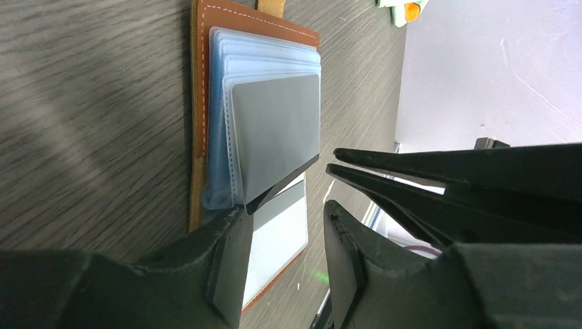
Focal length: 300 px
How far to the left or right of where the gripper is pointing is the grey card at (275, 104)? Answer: 0.5 centimeters to the left.
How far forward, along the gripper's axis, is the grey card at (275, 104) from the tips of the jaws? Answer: Approx. 2.9 centimeters.
